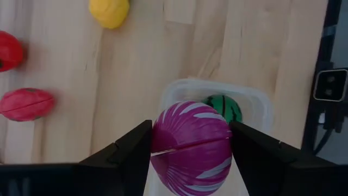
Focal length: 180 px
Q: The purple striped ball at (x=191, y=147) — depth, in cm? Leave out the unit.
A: 8.5
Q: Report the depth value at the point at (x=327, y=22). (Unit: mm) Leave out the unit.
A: 272
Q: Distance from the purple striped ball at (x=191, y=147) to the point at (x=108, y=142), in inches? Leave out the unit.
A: 9.0
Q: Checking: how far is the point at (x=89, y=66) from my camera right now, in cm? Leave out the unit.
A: 27.2
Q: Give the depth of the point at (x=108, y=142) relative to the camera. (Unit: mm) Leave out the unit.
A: 280
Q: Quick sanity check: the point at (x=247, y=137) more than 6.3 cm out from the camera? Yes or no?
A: yes
